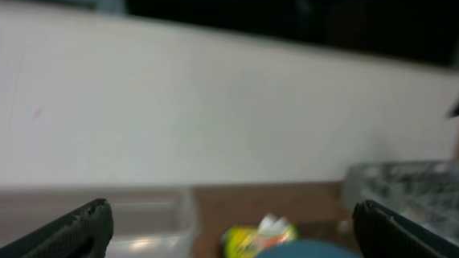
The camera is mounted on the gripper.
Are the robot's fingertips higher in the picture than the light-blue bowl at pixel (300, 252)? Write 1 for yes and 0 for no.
1
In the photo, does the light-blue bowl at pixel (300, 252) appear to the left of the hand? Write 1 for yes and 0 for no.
0
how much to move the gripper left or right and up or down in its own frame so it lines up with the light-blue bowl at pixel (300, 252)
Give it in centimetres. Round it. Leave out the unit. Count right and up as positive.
10, -27
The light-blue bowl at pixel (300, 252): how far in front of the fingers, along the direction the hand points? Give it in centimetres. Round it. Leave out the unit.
19
